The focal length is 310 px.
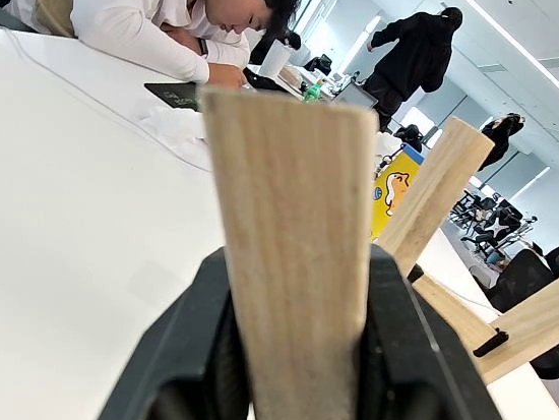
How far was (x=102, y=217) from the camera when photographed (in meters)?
0.299

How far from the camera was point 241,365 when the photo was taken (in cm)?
6.3

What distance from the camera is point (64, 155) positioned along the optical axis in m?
0.337

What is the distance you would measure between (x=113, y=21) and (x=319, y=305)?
70.2cm

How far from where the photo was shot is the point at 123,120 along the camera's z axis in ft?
1.515

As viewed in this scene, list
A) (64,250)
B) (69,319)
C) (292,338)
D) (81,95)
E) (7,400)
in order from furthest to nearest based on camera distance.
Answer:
(81,95) → (64,250) → (69,319) → (7,400) → (292,338)

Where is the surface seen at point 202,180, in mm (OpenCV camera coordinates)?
(-112, -43, 462)

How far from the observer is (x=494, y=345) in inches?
9.94

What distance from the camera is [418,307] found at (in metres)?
0.059

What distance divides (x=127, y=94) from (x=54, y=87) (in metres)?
0.125

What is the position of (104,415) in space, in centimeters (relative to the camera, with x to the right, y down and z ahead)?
(-2.8, 3.2, 4.9)

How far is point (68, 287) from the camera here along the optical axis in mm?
231

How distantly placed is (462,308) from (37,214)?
0.355 m

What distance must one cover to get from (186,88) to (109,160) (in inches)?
16.37

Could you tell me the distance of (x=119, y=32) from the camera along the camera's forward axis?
596 millimetres

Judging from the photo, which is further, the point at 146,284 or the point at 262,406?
the point at 146,284

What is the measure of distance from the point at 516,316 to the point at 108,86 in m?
0.613

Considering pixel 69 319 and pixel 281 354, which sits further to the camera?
pixel 69 319

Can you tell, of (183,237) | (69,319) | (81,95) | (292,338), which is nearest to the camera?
(292,338)

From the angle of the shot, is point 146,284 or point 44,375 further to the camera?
point 146,284

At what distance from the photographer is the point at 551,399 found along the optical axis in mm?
584

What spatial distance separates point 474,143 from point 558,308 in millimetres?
170

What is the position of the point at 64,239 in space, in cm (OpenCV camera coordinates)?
(-17.3, 2.4, 25.9)
